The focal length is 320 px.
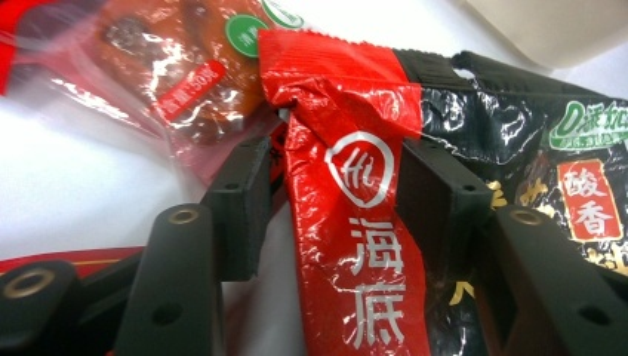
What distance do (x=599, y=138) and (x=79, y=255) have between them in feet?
0.590

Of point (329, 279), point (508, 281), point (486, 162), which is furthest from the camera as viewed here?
point (486, 162)

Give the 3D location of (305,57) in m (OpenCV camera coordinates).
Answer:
(-0.003, -0.039, 0.104)

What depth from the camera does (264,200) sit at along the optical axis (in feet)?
0.302

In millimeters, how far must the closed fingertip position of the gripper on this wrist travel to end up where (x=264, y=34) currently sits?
49

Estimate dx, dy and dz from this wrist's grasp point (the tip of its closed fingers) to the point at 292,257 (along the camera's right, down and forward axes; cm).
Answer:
(-1.2, 3.3, 0.7)

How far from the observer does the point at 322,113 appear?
9.9 cm

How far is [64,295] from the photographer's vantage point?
2.10 inches

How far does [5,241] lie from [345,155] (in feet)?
0.350

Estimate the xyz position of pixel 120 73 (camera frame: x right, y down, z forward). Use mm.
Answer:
(-59, -32, 97)

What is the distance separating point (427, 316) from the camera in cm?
9.9

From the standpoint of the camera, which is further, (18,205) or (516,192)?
(516,192)

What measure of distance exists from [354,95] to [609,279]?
0.242 ft

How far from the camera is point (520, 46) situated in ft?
0.516

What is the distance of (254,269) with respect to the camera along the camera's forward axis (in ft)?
0.259

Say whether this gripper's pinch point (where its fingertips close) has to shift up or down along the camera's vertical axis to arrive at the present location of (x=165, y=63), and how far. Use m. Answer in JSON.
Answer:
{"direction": "up", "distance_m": 0.031}

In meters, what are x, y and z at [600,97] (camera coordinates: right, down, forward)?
(0.112, -0.032, 0.125)

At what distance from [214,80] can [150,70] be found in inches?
0.74

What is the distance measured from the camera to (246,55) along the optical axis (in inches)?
4.25

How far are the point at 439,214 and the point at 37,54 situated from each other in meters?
0.126

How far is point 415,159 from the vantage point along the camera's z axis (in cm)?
8.6

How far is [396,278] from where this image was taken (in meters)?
0.097

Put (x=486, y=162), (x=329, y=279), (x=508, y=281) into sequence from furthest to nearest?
(x=486, y=162), (x=329, y=279), (x=508, y=281)

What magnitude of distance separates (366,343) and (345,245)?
0.091ft

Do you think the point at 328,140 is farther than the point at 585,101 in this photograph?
No

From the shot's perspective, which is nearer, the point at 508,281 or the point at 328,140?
the point at 508,281

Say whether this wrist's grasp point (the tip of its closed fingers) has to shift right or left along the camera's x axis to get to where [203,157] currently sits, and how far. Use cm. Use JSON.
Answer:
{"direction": "left", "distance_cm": 4.0}
